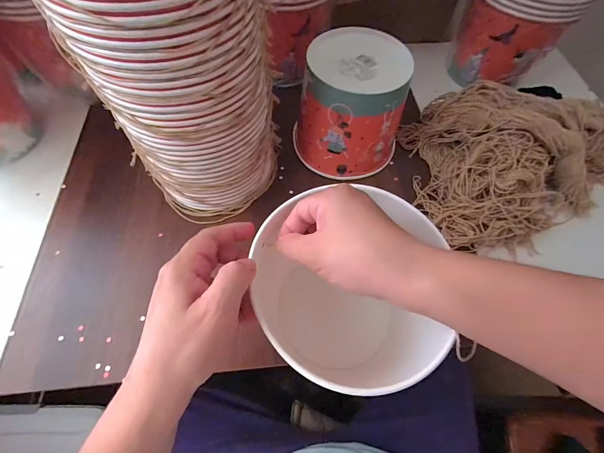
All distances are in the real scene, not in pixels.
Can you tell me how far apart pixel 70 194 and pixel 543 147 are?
0.639 m

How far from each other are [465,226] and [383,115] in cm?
17.6

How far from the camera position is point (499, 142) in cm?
37.2

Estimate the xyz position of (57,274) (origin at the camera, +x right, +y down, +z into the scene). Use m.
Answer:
(-0.298, 0.058, 0.354)

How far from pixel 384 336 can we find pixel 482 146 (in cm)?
26.7

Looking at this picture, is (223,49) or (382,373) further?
(382,373)

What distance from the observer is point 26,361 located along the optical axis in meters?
0.305

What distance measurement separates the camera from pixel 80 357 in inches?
12.20

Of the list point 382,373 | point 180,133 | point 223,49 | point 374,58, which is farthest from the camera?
point 374,58

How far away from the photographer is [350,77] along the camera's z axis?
1.139 feet

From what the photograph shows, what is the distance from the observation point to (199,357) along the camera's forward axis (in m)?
0.173

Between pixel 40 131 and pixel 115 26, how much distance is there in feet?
1.300

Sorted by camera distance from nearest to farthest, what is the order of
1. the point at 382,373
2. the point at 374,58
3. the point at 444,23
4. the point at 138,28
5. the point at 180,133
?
the point at 138,28 → the point at 180,133 → the point at 382,373 → the point at 374,58 → the point at 444,23

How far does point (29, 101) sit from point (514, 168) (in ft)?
2.344

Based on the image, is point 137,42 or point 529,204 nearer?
point 137,42

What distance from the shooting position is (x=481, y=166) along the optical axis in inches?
14.51

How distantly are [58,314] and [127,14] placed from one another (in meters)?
0.321

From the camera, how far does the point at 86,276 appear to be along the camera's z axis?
0.357 meters

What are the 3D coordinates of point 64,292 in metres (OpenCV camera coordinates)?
(-0.282, 0.078, 0.345)

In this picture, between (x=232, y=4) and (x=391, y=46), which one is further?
(x=391, y=46)

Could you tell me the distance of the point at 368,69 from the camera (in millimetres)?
357

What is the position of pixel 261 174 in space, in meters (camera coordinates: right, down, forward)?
(-0.055, -0.071, 0.399)

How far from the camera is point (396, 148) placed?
0.460 meters
